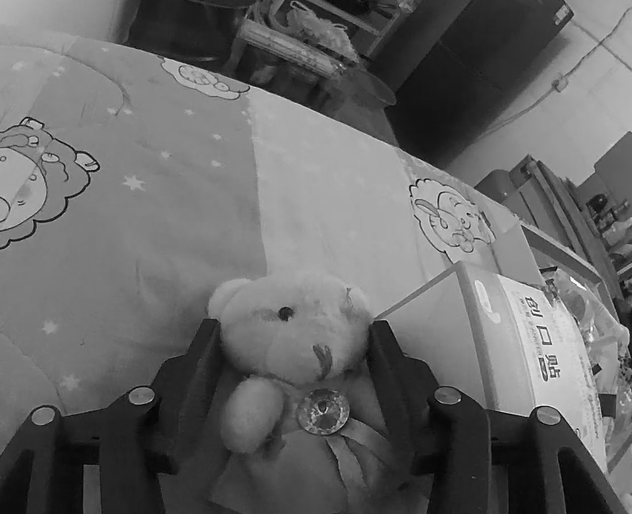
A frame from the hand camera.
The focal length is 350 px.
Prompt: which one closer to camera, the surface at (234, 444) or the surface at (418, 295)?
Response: The surface at (234, 444) is nearer.

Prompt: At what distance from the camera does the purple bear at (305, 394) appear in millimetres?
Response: 101 millimetres or so.

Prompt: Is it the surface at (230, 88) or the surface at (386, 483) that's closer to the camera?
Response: The surface at (386, 483) is in front.

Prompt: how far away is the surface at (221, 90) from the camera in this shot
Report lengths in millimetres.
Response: It's 203 millimetres away.

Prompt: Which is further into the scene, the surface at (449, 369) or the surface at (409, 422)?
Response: The surface at (449, 369) is further away.

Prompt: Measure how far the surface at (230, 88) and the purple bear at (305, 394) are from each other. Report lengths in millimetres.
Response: ~194 millimetres

